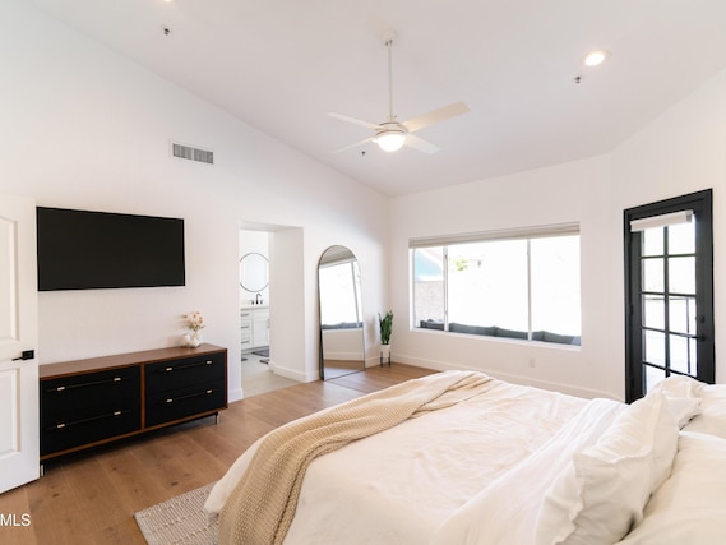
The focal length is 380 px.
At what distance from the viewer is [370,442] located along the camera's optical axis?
182 cm

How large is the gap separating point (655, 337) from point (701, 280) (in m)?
0.83

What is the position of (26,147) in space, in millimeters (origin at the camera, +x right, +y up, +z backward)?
(-2845, 1054, -3103)

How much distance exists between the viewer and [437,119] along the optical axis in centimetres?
249

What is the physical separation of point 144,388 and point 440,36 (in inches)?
148

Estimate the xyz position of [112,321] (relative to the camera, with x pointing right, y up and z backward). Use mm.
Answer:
(-2386, -463, -3539)

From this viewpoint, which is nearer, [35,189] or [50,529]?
[50,529]

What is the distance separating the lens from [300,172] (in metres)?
5.17

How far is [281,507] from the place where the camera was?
1.60 metres

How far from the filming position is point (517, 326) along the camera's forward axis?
17.2 feet

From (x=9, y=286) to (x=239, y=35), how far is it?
102 inches

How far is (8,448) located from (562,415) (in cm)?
360

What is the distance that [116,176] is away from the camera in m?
3.59

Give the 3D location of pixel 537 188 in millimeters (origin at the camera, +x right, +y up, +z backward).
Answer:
(2156, 1042, -4829)

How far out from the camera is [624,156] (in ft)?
13.3

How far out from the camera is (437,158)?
4.87m

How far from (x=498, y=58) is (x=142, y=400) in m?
4.07

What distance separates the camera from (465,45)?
2.93m

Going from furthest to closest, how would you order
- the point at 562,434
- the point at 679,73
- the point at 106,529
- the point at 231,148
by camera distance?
the point at 231,148
the point at 679,73
the point at 106,529
the point at 562,434

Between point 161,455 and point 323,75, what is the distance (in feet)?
11.8

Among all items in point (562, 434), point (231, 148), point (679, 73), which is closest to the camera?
point (562, 434)

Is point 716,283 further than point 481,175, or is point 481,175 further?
point 481,175
